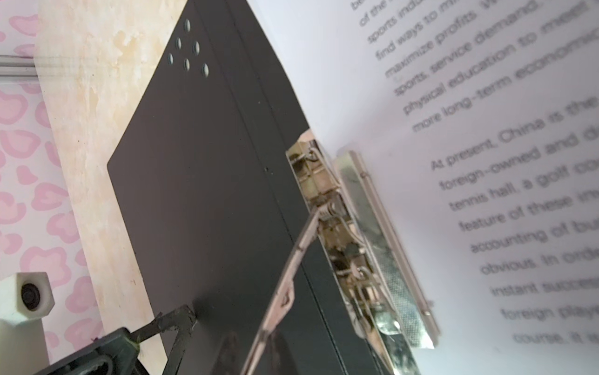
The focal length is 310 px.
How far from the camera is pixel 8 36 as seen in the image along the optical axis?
1.567ft

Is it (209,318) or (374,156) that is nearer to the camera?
(374,156)

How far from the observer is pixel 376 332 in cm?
13.7

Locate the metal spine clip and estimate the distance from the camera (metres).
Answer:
(353,249), 0.133 metres

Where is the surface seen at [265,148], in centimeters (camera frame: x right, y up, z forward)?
(-1.8, 1.8, 15.5)

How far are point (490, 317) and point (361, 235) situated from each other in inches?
1.75

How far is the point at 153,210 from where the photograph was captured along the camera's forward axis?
0.259 metres

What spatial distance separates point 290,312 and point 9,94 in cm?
71.4

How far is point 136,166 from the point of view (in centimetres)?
26.9

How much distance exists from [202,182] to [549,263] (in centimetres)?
16.8

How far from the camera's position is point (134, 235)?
30.3cm

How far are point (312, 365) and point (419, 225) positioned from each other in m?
0.095

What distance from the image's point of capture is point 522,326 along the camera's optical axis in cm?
10.5

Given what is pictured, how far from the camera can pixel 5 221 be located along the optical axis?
1.607 ft

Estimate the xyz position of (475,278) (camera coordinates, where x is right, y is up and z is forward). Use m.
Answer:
(0.053, -0.026, 0.108)

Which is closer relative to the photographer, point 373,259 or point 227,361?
point 227,361

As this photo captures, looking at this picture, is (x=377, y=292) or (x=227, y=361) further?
(x=377, y=292)

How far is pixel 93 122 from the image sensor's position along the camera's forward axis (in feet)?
1.091
